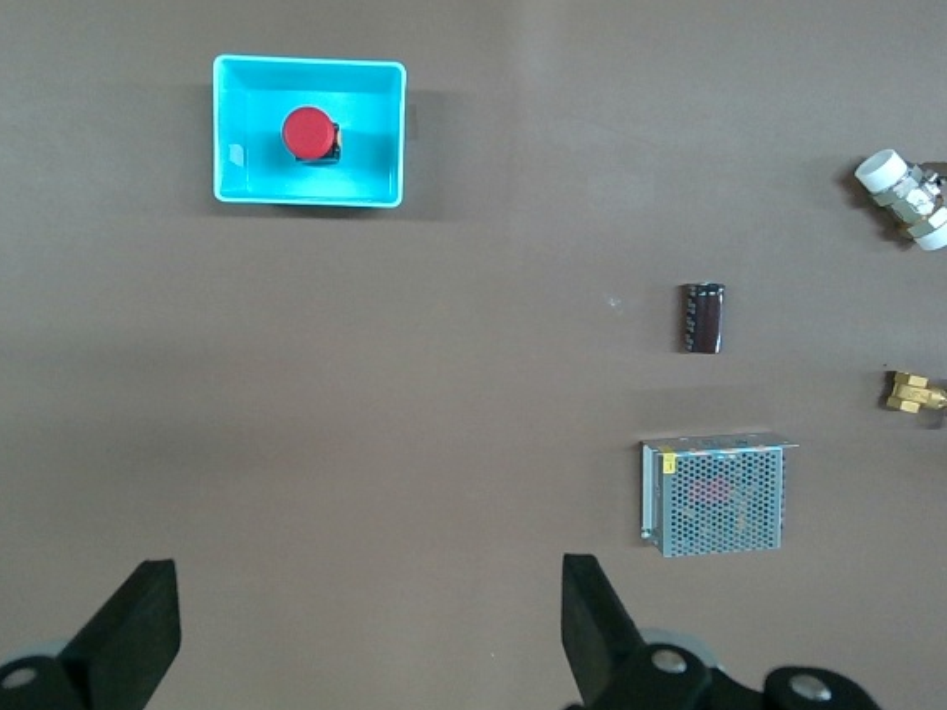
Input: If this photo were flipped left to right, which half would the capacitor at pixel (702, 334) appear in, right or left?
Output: left
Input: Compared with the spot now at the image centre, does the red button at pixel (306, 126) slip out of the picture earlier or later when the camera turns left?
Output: later
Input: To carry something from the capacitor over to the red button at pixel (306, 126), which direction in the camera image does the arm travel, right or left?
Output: left
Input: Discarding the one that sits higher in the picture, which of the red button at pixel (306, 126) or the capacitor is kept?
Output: the capacitor
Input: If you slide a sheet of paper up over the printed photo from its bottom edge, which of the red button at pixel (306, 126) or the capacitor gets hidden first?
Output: the capacitor
